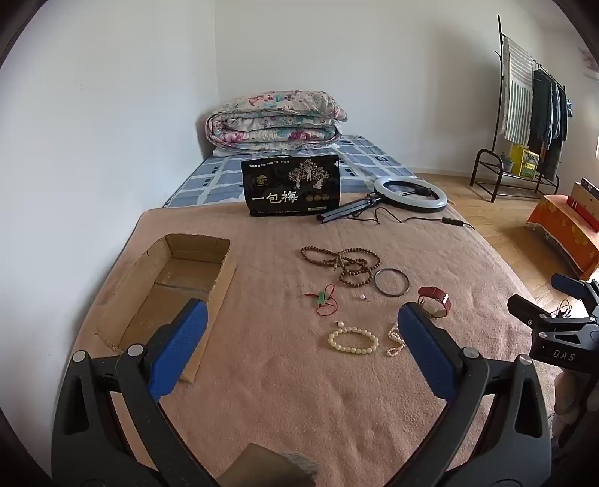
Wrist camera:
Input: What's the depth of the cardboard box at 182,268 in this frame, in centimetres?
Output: Its depth is about 42.4 cm.
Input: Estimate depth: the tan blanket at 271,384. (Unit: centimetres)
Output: It's roughly 25.4 cm from the lens.
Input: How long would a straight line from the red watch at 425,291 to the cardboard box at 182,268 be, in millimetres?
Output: Roughly 449 mm.
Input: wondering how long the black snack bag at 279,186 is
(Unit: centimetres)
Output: Maybe 23.6 cm.
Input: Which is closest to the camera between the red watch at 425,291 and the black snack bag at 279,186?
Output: The red watch, I think.
